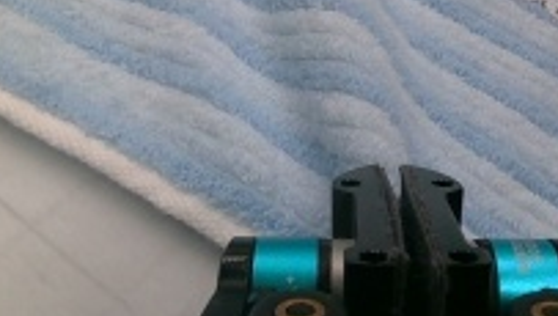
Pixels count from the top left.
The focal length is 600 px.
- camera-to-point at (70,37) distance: 0.152 meters
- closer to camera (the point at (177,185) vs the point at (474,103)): the point at (177,185)
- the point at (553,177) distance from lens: 0.137 meters
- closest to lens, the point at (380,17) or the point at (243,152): the point at (243,152)
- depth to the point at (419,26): 0.161 meters
